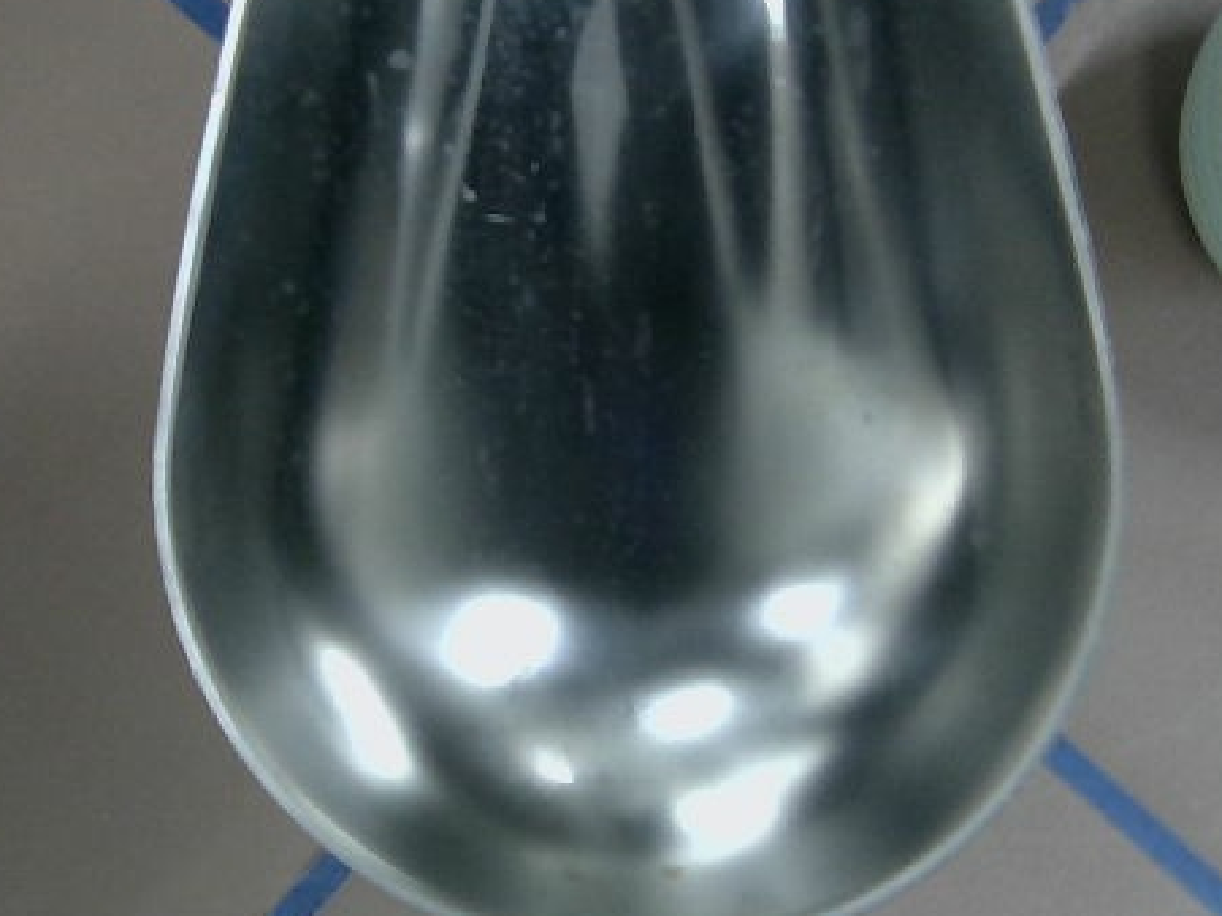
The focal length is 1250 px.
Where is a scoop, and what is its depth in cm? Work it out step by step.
Location: (638, 472)
Edges: (158, 479), (1112, 479)
Size in the image = 1112 − 158 = 954 px
Actual size ≈ 9.9 cm
Depth = focal length × actual size / size in the image = 1250 × 9.9 / 954 = 13.0 cm
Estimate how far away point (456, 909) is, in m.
0.116
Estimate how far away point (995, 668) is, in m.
0.127
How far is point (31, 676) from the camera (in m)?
0.326
